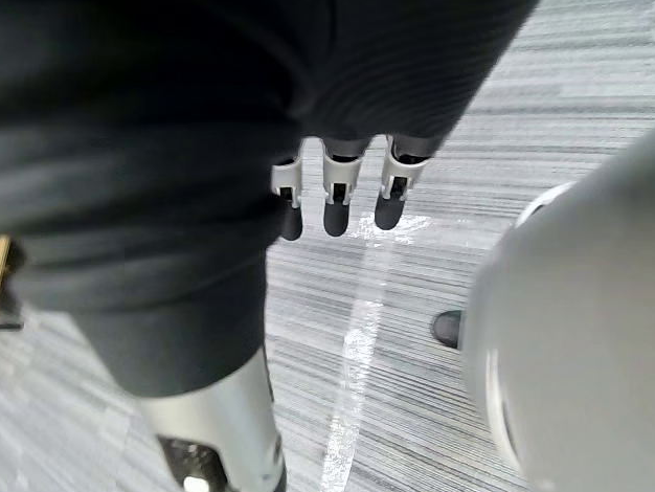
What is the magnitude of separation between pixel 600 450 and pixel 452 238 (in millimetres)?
421

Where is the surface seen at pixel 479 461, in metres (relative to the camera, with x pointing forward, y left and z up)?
(0.461, -0.225, -0.319)

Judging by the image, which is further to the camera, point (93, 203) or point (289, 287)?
point (289, 287)

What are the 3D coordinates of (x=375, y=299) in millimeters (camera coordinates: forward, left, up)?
(559, -85, -96)

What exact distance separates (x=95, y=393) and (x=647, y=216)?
110.6 cm

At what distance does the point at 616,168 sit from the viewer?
5.48 inches

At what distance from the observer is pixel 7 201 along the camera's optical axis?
4.2 centimetres

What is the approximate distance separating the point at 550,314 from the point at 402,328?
1.335 feet

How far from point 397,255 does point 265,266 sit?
509mm

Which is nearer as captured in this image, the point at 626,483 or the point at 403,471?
the point at 626,483

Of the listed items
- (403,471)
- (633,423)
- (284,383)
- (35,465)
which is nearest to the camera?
(633,423)

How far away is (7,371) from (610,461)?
1.518m

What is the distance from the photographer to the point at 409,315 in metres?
0.532

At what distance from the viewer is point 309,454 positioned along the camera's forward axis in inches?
22.30

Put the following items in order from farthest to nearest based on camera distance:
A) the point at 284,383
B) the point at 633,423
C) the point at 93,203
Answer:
the point at 284,383 > the point at 633,423 > the point at 93,203

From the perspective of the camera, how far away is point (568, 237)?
0.469 ft

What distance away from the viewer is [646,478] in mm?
116

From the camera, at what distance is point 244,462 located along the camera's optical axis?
0.066m

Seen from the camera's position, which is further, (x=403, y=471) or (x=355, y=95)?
(x=403, y=471)

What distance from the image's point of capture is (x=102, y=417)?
802mm

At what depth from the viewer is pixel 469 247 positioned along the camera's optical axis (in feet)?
1.692

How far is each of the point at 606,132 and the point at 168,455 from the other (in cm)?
63.6

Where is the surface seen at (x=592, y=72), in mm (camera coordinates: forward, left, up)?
(495, -398, 260)
